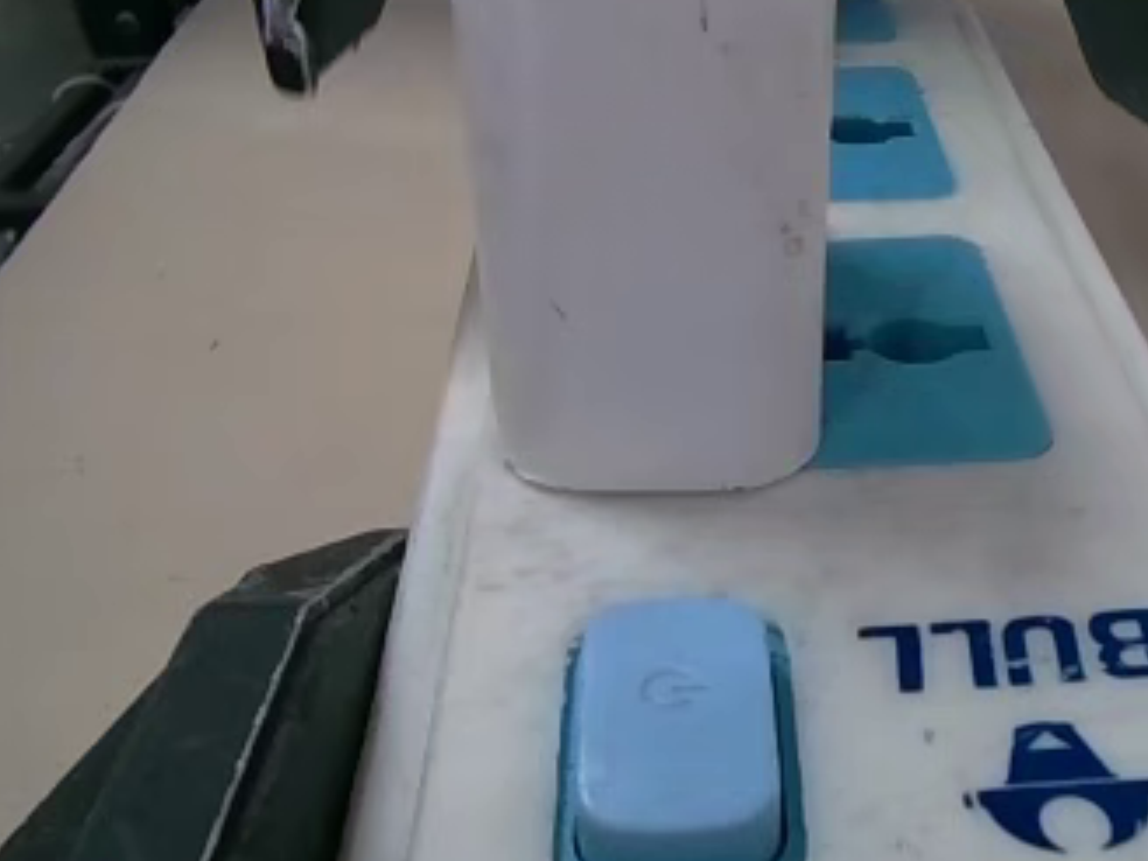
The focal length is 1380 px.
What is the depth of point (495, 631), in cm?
8.4
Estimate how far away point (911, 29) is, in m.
0.16
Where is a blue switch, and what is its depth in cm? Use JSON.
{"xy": [666, 736], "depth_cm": 7.3}
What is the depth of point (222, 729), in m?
0.07
